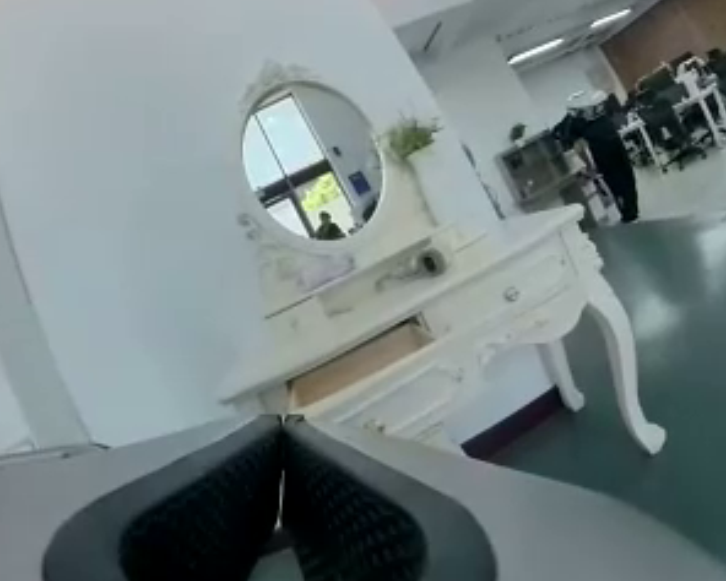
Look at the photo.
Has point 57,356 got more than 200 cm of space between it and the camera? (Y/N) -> N
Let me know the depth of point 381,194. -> 119.9 cm
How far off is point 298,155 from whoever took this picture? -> 115.4 cm
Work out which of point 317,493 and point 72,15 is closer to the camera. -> point 317,493
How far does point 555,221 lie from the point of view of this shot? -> 84.8 cm
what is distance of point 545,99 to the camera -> 444.3 cm
